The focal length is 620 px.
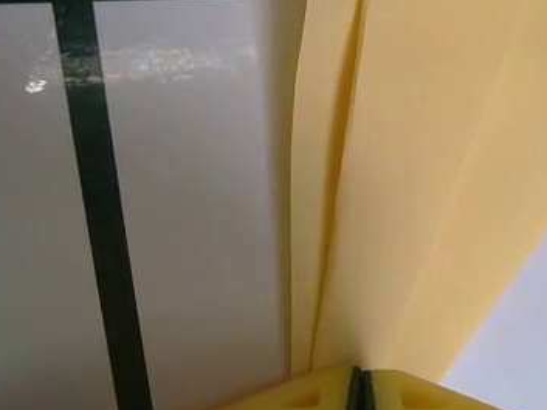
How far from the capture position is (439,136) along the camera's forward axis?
0.305 feet

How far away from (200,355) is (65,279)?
0.067 feet

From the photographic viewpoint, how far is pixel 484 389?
114 millimetres

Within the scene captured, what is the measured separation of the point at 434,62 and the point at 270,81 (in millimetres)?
28

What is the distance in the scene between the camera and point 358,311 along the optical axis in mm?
93

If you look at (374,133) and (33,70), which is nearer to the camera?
(33,70)

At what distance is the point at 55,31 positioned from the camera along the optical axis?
0.211 ft

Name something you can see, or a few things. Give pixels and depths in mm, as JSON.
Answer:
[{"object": "folded yellow paper", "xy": [479, 109], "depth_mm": 96}]

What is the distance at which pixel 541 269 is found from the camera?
0.379ft

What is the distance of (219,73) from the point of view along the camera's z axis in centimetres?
7.4

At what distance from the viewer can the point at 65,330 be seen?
0.072 m

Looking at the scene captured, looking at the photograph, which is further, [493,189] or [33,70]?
[493,189]

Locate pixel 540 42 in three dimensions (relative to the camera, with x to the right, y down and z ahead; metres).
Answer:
(0.046, -0.028, 0.100)

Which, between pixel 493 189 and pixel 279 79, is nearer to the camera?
pixel 279 79

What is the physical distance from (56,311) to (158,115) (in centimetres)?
2.4

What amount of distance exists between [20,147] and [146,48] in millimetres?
17

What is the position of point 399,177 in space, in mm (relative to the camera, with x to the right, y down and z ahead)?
(19, -4, 91)

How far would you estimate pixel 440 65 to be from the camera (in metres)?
0.090
